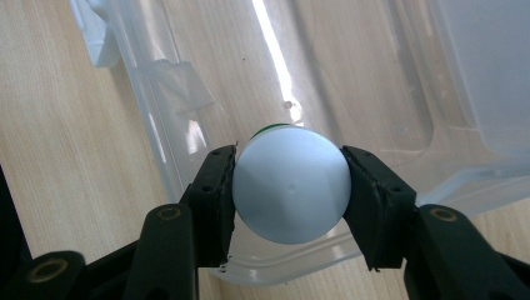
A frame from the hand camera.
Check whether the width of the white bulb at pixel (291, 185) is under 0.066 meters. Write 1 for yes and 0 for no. 1
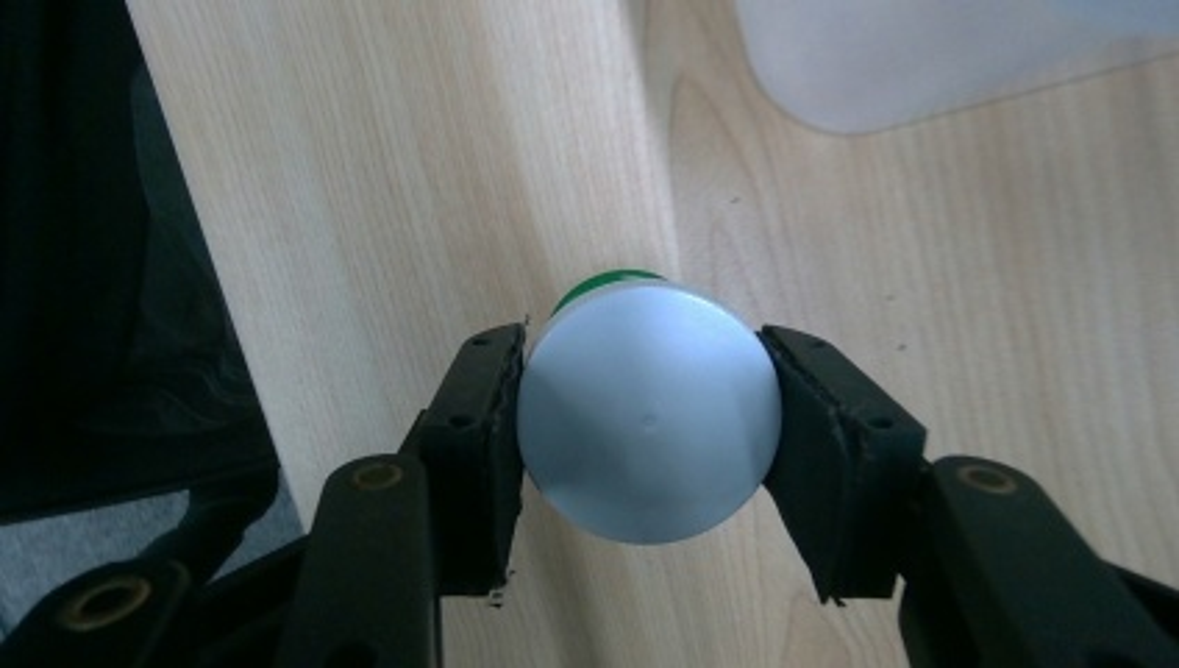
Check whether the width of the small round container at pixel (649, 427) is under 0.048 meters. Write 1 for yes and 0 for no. 1
